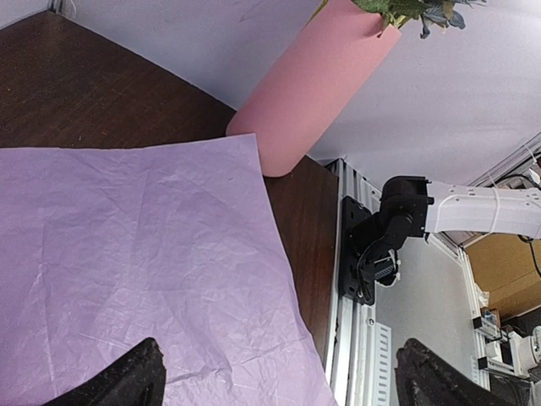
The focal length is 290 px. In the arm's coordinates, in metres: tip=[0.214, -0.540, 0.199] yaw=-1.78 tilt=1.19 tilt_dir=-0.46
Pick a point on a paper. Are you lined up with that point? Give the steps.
Paper: pixel (128, 245)
Where the gripper would land if it went straight down: (175, 381)
Gap right in the image: about -0.070 m
Gap up in the image: about 0.118 m
Image right, in the arm's axes = (cos(yaw), sin(yaw)) = (cos(-1.78), sin(-1.78)) = (-0.208, -0.978)
Image up, in the arm's axes = (-sin(yaw), cos(yaw)) = (0.978, -0.208)
Move = gap right * image right + gap up * image up = -0.070 * (-0.208, -0.978) + 0.118 * (0.978, -0.208) = (0.130, 0.044) m
New position = tip + move = (0.214, -0.540) + (0.130, 0.044) = (0.344, -0.496) m
Length of the move = sqrt(0.130^2 + 0.044^2) = 0.137 m
Lined up (within 0.02 m)? 0.137 >= 0.02, so no
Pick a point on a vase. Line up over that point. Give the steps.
Vase: pixel (341, 46)
Where the gripper would land if it went straight down: (175, 381)
Gap right in the image: about 0.049 m
Gap up in the image: about 0.285 m
Image right, in the arm's axes = (cos(yaw), sin(yaw)) = (cos(-1.78), sin(-1.78)) = (-0.208, -0.978)
Image up, in the arm's axes = (-sin(yaw), cos(yaw)) = (0.978, -0.208)
Move = gap right * image right + gap up * image up = 0.049 * (-0.208, -0.978) + 0.285 * (0.978, -0.208) = (0.269, -0.107) m
New position = tip + move = (0.214, -0.540) + (0.269, -0.107) = (0.483, -0.647) m
Length of the move = sqrt(0.269^2 + (-0.107)^2) = 0.289 m
Lined up before the move (within 0.02 m)? 0.289 >= 0.02, so no
